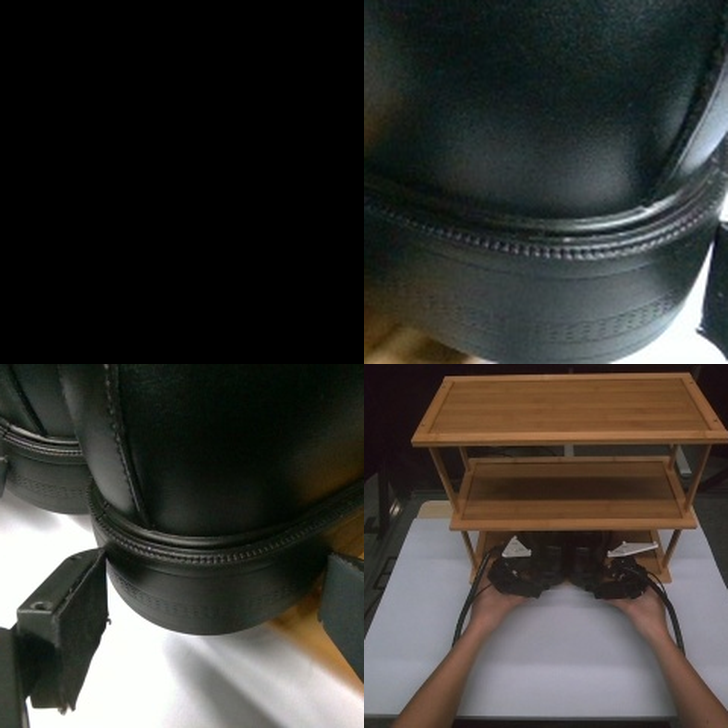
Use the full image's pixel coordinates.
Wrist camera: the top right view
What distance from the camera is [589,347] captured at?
88 mm

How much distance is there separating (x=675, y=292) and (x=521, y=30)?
0.055 metres

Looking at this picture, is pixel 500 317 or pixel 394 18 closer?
pixel 394 18

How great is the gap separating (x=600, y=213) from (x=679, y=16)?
0.101ft

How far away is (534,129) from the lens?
7.1cm

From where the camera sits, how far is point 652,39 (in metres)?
0.066

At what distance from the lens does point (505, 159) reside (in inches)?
2.91

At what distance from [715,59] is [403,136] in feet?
0.152

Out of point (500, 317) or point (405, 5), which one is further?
point (500, 317)

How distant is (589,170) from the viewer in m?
0.075

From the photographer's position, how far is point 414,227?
0.079m

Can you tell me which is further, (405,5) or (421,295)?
(421,295)

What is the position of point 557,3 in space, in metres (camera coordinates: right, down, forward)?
(0.001, -0.022, 0.062)

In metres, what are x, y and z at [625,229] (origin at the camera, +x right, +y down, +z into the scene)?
(0.012, 0.008, 0.081)

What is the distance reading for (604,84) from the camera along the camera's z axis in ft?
0.223

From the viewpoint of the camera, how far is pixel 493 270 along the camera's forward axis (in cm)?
7.9

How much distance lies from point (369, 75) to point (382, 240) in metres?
0.028

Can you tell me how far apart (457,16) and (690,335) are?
0.406 ft

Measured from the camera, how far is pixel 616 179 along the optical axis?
78mm

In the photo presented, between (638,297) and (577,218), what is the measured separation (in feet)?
0.061

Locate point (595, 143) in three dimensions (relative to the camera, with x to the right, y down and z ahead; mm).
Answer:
(7, -5, 73)
